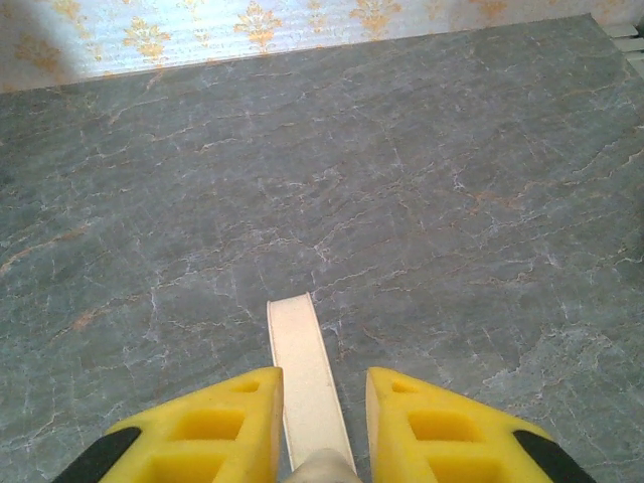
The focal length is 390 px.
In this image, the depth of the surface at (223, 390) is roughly 0.08 metres.
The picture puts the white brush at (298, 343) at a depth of 0.17 metres.
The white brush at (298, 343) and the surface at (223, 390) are 0.10 metres apart.
